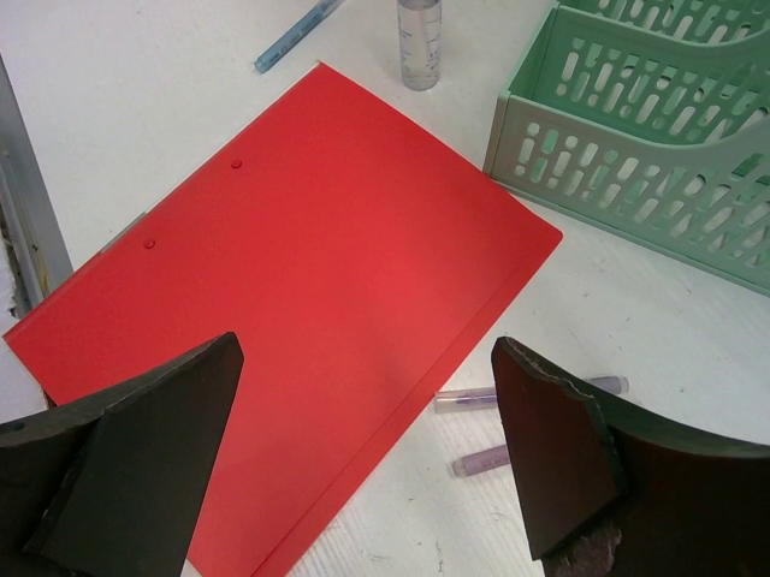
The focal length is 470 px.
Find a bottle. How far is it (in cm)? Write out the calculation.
Location: (413, 59)
Endpoints: (400, 45), (438, 45)
Size in pixels = 438 − 400 = 38 px
Actual size ≈ 2.9 cm
Depth = focal length × actual size / size in pixels = 470 × 2.9 / 38 = 35.9 cm
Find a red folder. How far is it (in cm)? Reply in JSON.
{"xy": [335, 237], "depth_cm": 33.6}
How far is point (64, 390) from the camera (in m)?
0.306
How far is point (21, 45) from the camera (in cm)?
44.9
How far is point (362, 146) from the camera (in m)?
0.359
